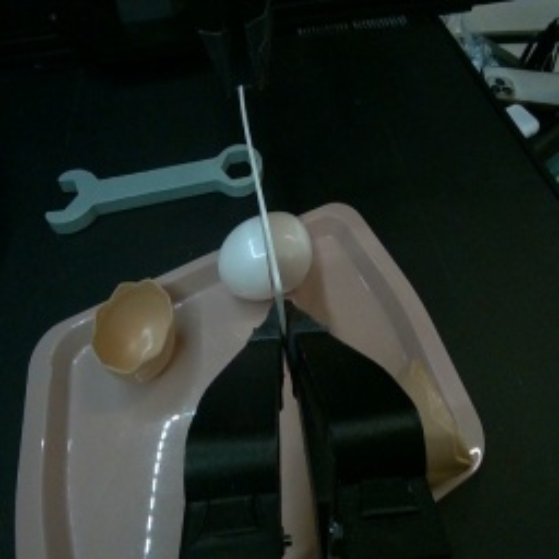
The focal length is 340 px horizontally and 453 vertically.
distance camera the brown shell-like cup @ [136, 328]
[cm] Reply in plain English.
Maybe 19.5 cm.

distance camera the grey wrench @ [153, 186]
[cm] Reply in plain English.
Maybe 24.1 cm.

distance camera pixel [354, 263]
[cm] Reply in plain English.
Maybe 22.1 cm.

